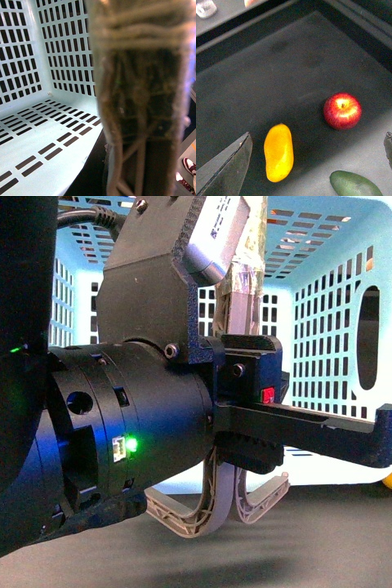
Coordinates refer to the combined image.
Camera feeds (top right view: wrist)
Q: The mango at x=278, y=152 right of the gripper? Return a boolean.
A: false
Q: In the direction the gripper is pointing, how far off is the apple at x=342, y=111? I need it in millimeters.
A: 199 millimeters
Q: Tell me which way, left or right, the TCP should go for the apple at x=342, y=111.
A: right
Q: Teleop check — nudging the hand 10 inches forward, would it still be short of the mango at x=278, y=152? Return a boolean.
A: false
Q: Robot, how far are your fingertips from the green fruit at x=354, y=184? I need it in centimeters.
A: 23.4 centimeters
